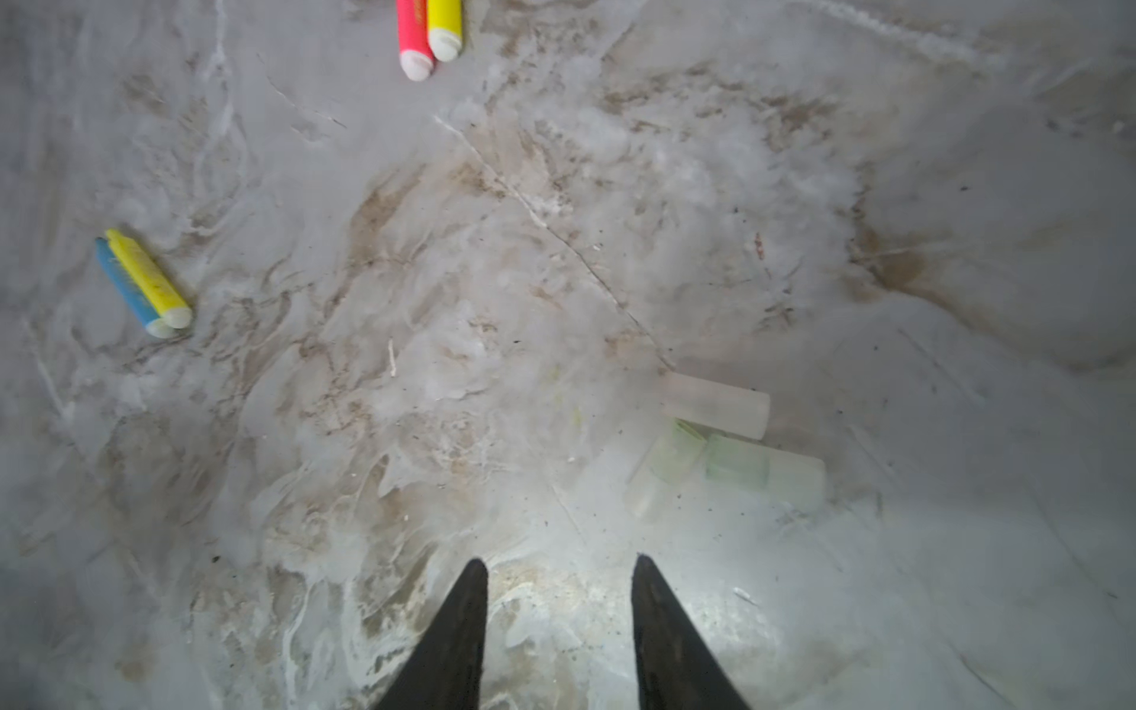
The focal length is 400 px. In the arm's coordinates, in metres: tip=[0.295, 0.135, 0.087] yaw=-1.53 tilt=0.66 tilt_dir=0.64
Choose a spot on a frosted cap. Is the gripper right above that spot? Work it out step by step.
Frosted cap: pixel (416, 63)
Going straight down, the gripper lands at: (627, 495)
Offset right in the image ≈ -0.099 m
Offset up in the image ≈ 0.190 m
Image right, in the arm's axes = (cos(yaw), sin(yaw)) = (cos(-1.53), sin(-1.53)) = (0.041, -0.999)
Image up, in the arm's axes = (-sin(yaw), cos(yaw)) = (0.999, 0.041)
Move = offset right × image right + offset up × image up = -0.099 × (0.041, -0.999) + 0.190 × (0.999, 0.041) = (0.186, 0.107) m
Goal = tip + move = (0.295, 0.135) + (0.186, 0.107) = (0.481, 0.242) m
Length of the move = √(0.186² + 0.107²) = 0.215 m
Lined up (within 0.02 m)? 0.215 ≥ 0.02, so no
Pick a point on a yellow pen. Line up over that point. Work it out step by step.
Yellow pen: pixel (171, 306)
Going straight down, the gripper lands at: (627, 495)
Offset right in the image ≈ -0.305 m
Offset up in the image ≈ 0.089 m
Image right, in the arm's axes = (cos(yaw), sin(yaw)) = (cos(-1.53), sin(-1.53)) = (0.041, -0.999)
Image up, in the arm's axes = (-sin(yaw), cos(yaw)) = (0.999, 0.041)
Move = offset right × image right + offset up × image up = -0.305 × (0.041, -0.999) + 0.089 × (0.999, 0.041) = (0.076, 0.308) m
Goal = tip + move = (0.295, 0.135) + (0.076, 0.308) = (0.371, 0.443) m
Length of the move = √(0.076² + 0.308²) = 0.317 m
Already lined up (within 0.02 m)? 0.317 ≥ 0.02, so no
